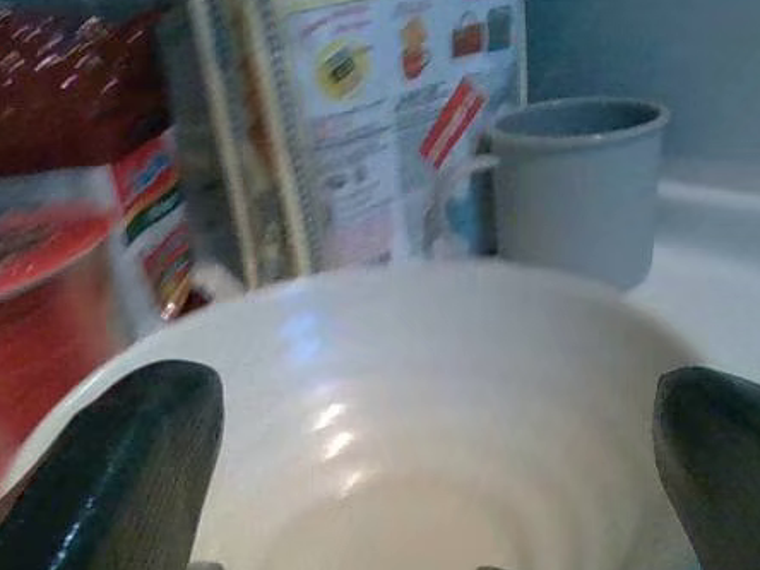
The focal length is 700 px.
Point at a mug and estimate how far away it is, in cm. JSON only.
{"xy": [594, 228], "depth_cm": 33.0}
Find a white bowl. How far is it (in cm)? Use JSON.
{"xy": [439, 423], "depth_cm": 22.5}
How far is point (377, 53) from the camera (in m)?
0.308
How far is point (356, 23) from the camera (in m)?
0.296
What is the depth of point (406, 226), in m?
0.353
